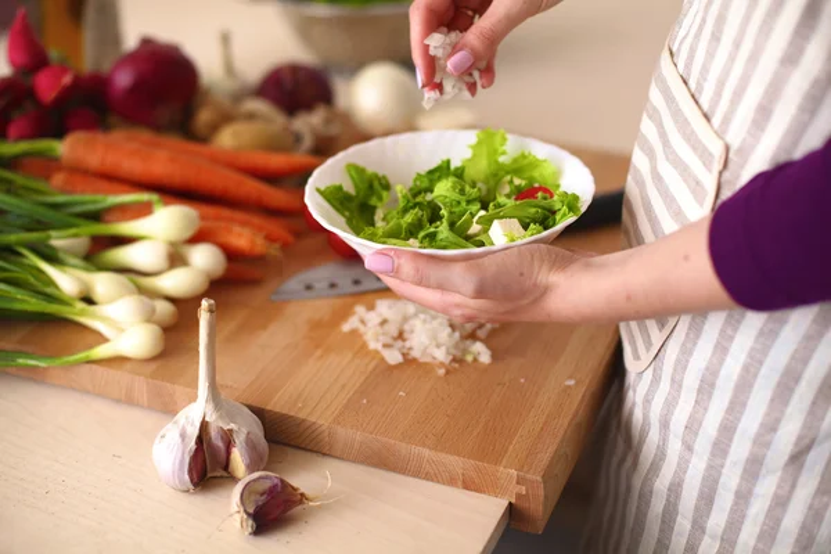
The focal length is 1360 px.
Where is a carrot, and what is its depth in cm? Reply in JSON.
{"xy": [169, 171], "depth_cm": 101.7}
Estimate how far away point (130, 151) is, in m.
1.019
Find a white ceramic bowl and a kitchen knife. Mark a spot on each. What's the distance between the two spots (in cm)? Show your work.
White ceramic bowl: at (421, 159), depth ≈ 95.5 cm
Kitchen knife: at (369, 281), depth ≈ 95.8 cm
Difference across the image ≈ 9.3 cm
Depth difference = 95.8 - 95.5 = 0.3 cm
Distance = √(difference across the image² + depth difference²) = √(9.3² + 0.3²) = 9.3 cm
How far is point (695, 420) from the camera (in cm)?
80.3
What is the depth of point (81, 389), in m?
0.885
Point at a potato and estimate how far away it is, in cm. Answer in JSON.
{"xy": [254, 136], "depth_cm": 109.3}
